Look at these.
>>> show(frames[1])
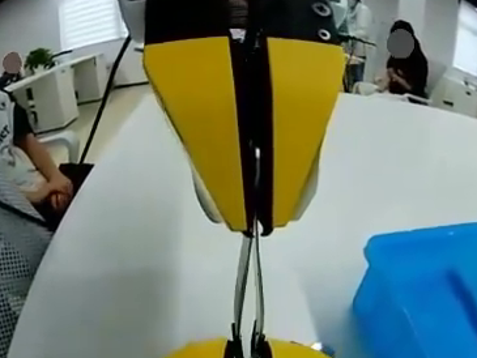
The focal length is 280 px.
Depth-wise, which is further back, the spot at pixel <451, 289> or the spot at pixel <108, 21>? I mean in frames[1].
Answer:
spot at pixel <108, 21>
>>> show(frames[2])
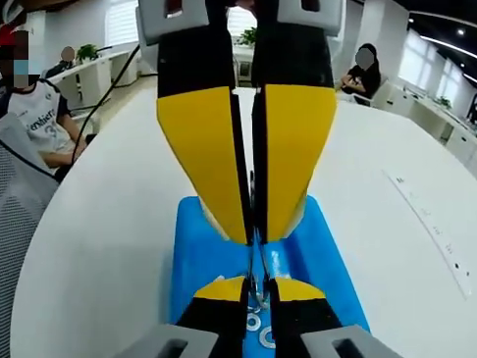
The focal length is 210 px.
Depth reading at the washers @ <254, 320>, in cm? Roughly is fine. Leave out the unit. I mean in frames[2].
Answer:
14
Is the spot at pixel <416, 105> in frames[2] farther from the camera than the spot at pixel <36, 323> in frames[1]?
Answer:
Yes
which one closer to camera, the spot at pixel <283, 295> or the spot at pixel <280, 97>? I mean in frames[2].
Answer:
spot at pixel <280, 97>
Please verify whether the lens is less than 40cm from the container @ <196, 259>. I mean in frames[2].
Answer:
Yes
